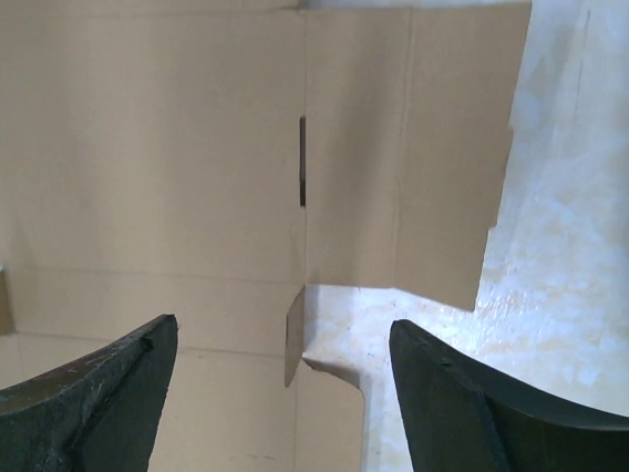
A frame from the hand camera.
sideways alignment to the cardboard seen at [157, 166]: 9.6 centimeters left
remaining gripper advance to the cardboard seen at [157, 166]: 19.2 centimeters
